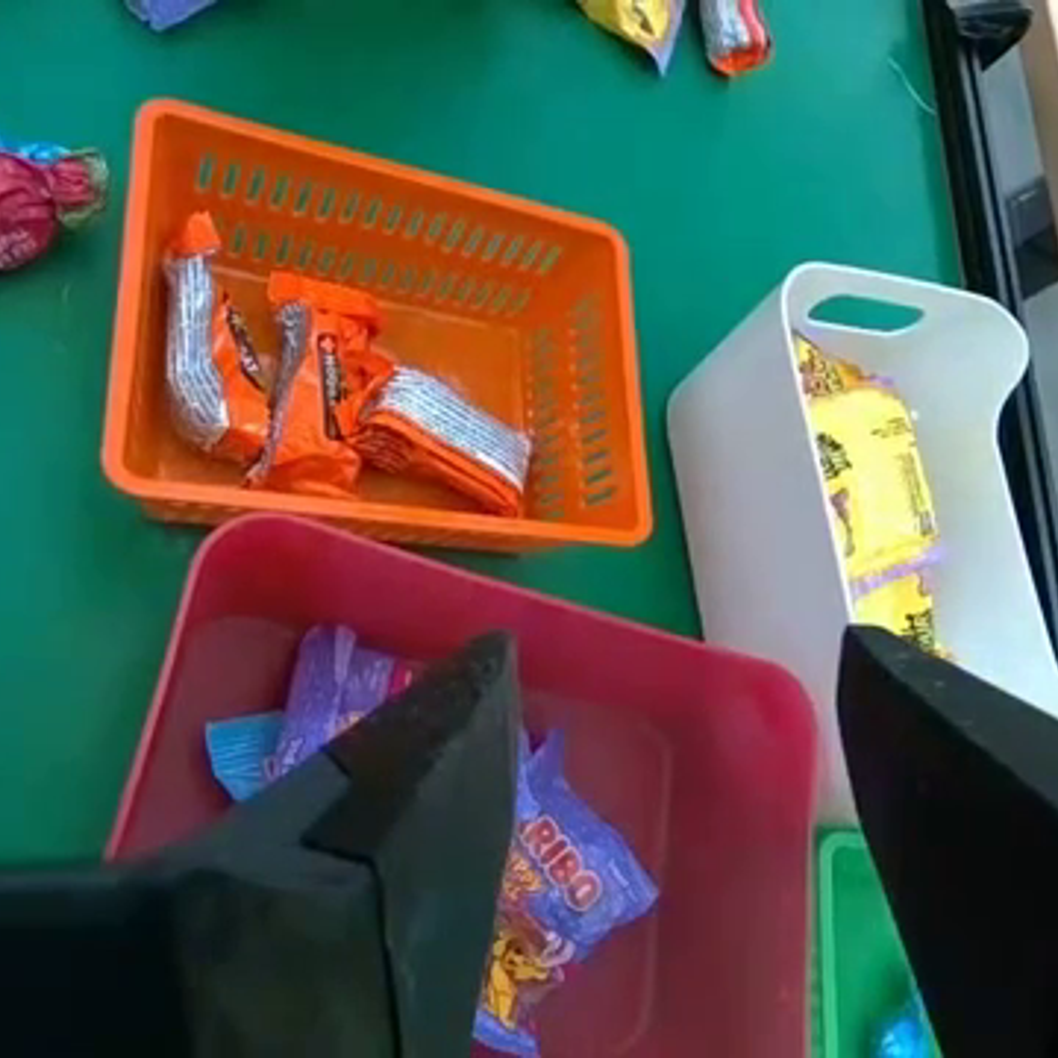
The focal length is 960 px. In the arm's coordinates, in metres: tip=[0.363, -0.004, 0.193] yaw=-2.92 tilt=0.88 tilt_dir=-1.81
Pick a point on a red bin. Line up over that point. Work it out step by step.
Red bin: pixel (648, 700)
Where the gripper would land: (294, 829)
Offset right in the picture ≈ 0.109 m
Offset up in the picture ≈ 0.045 m
Picture right, in the arm's axes = (cos(yaw), sin(yaw)) = (cos(-2.92), sin(-2.92)) = (-0.976, -0.220)
Picture up, in the arm's axes = (-sin(yaw), cos(yaw)) = (0.220, -0.976)
Move = offset right × picture right + offset up × picture up = 0.109 × (-0.976, -0.220) + 0.045 × (0.220, -0.976) = (-0.096, -0.068) m
Goal = tip + move = (0.363, -0.004) + (-0.096, -0.068) = (0.267, -0.072) m
Distance to move = √((-0.096)² + (-0.068)²) = 0.118 m
Already lined up (within 0.02 m)? 0.118 ≥ 0.02, so no
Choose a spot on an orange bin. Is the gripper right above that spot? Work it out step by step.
Orange bin: pixel (368, 351)
Where the gripper would land: (294, 829)
Offset right in the picture ≈ 0.002 m
Offset up in the picture ≈ 0.146 m
Picture right, in the arm's axes = (cos(yaw), sin(yaw)) = (cos(-2.92), sin(-2.92)) = (-0.976, -0.220)
Picture up, in the arm's axes = (-sin(yaw), cos(yaw)) = (0.220, -0.976)
Move = offset right × picture right + offset up × picture up = 0.002 × (-0.976, -0.220) + 0.146 × (0.220, -0.976) = (0.030, -0.143) m
Goal = tip + move = (0.363, -0.004) + (0.030, -0.143) = (0.393, -0.147) m
Distance to move = √(0.030² + (-0.143)²) = 0.146 m
Lined up (within 0.02 m)? 0.146 ≥ 0.02, so no
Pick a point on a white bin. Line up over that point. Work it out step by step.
White bin: pixel (883, 483)
Where the gripper would land: (294, 829)
Offset right in the picture ≈ 0.190 m
Offset up in the picture ≈ 0.128 m
Picture right, in the arm's axes = (cos(yaw), sin(yaw)) = (cos(-2.92), sin(-2.92)) = (-0.976, -0.220)
Picture up, in the arm's axes = (-sin(yaw), cos(yaw)) = (0.220, -0.976)
Move = offset right × picture right + offset up × picture up = 0.190 × (-0.976, -0.220) + 0.128 × (0.220, -0.976) = (-0.157, -0.167) m
Goal = tip + move = (0.363, -0.004) + (-0.157, -0.167) = (0.206, -0.171) m
Distance to move = √((-0.157)² + (-0.167)²) = 0.229 m
Already lined up (within 0.02 m)? 0.229 ≥ 0.02, so no
